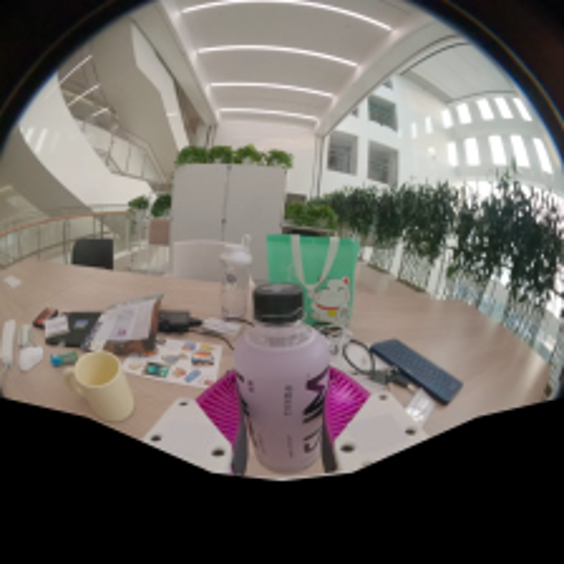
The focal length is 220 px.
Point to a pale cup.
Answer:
(99, 381)

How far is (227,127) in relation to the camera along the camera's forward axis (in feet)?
20.09

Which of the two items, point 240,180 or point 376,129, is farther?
point 376,129

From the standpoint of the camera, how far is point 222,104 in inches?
211.10

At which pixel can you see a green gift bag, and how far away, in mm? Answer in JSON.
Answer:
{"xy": [321, 260], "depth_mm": 590}

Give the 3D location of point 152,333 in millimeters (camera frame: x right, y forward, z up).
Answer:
(-309, 442, -125)

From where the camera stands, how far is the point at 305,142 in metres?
6.50

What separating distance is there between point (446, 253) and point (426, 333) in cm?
221.2

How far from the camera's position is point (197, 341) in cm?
49.8

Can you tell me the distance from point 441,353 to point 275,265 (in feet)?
1.92

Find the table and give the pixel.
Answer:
[51, 298]

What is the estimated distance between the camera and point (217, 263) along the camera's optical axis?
3.323 ft

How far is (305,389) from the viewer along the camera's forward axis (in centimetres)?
9.6

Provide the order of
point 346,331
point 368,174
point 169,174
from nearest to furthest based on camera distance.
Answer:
point 346,331 < point 169,174 < point 368,174

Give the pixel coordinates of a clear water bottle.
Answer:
[280, 383]

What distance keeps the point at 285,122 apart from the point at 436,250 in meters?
6.81

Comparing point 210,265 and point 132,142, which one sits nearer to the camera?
point 210,265

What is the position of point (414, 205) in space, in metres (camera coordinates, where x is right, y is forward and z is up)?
(1.866, 2.599, 1.079)

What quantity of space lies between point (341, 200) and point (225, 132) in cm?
502.5

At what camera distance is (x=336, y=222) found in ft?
9.88

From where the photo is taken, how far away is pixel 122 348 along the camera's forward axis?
14.86 inches
